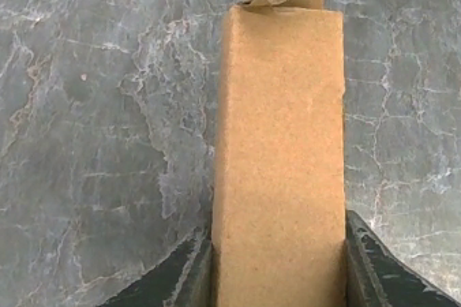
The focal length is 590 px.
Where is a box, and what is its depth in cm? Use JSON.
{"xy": [280, 203], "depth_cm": 12.0}
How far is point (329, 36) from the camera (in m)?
0.135
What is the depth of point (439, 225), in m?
0.260
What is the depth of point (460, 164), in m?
0.271
